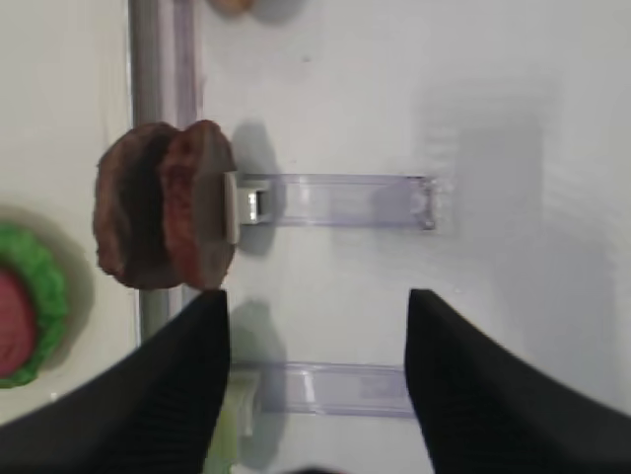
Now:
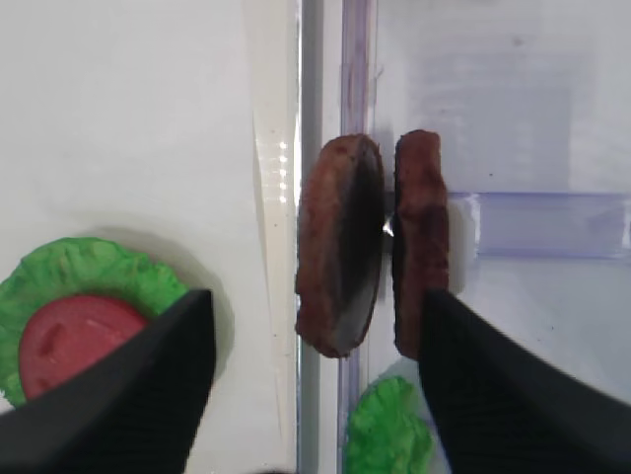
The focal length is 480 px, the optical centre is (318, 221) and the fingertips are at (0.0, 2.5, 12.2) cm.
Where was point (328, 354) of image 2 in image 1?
[124, 282]
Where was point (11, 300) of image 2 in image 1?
out of view
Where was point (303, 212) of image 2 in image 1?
[97, 174]
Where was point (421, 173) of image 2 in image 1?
[179, 145]
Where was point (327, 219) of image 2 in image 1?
[109, 177]
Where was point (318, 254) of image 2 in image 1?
[103, 202]
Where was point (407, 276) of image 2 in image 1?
[165, 218]
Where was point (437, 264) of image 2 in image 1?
[180, 206]
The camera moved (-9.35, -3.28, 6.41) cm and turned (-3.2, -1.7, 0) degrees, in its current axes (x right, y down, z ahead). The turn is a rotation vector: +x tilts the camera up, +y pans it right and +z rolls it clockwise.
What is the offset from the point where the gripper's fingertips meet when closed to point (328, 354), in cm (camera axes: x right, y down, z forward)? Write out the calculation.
Match in image 1: (124, 282)
Lens distortion: small
With the camera's turn undone = (124, 282) rotated by (3.2, 1.7, 0) degrees = (141, 254)
Disparity in x = 141 − 328 = -187 px
Pixels from centre = 141 − 318 = -177 px
Depth = (focal length × move right − pixels from centre × move ahead) / disparity = (480 × (-9.35) − (-177) × 6.41) / (-187) = (-4488 − (-1134.57)) / (-187) = -3353.43 / (-187) = 17.9 cm
Right of the camera = (x − centre x) × depth / focal length = (328 − 318) × 17.9 / 480 = 0.4 cm
Down from the camera = (y − centre y) × depth / focal length = (354 − 221) × 17.9 / 480 = 5.0 cm
Offset = (right, down, depth) − fingertips = (0.4, 5.0, 17.9) − (0.0, 2.5, 12.2) = (0.4, 2.5, 5.7) cm
Between the fingers? no
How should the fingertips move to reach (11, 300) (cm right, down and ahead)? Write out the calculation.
Match in image 1: out of view, so can't triangulate
Estimated depth ≈ 25.0 cm
Right of the camera ≈ -15.8 cm
Down from the camera ≈ 4.1 cm
Offset = (right, down, depth) − fingertips = (-15.8, 4.1, 25.0) − (0.0, 2.5, 12.2) = (-15.8, 1.6, 12.8) cm
Between the fingers? no
